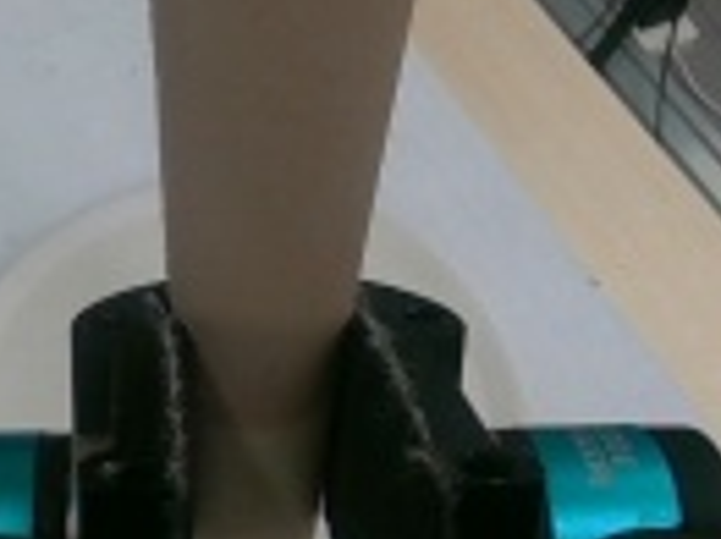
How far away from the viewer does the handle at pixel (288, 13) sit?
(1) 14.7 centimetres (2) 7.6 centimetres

2

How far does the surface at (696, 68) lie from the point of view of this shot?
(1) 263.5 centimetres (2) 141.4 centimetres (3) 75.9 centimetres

2

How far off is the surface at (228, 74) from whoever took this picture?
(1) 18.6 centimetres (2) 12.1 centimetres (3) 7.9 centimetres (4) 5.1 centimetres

3

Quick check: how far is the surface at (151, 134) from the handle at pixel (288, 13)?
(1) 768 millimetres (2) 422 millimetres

2

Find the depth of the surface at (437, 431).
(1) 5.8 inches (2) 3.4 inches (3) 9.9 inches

2

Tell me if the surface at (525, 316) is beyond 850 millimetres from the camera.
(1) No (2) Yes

1

